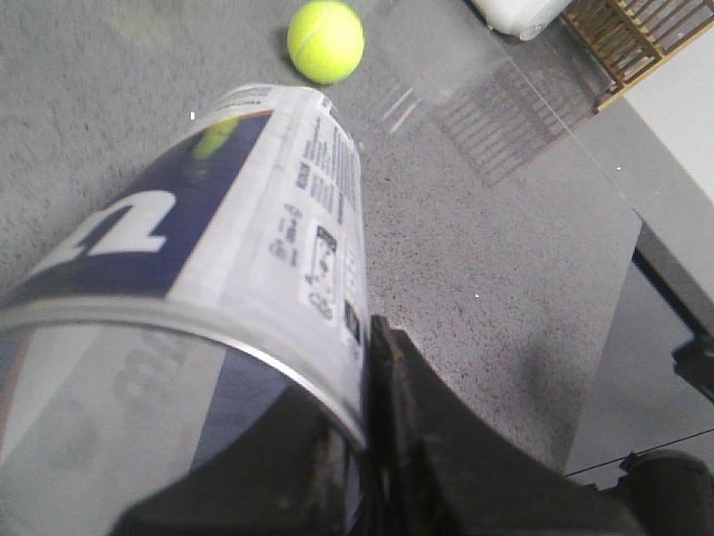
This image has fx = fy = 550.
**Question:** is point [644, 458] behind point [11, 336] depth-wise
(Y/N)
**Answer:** Y

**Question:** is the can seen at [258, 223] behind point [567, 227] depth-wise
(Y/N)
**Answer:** N

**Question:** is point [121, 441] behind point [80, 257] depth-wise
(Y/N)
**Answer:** Y

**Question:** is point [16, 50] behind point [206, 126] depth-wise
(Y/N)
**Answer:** Y

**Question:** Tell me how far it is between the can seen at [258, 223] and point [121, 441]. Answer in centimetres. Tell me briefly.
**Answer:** It comes to 7.6 centimetres.

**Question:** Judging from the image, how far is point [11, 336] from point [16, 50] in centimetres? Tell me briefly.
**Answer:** Estimated: 25.5 centimetres.

